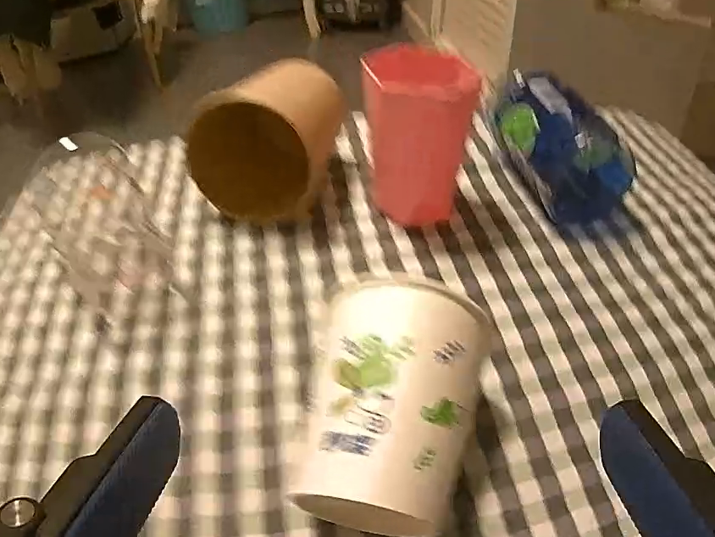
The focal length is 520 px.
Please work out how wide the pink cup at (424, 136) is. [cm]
Best guess: 5.5 cm.

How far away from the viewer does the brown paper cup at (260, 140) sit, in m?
About 0.349 m from the camera.

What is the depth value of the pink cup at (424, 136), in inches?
10.7 in or so.

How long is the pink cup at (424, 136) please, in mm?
About 108 mm.

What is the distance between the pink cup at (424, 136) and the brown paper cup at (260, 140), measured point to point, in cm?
It comes to 13.4 cm.

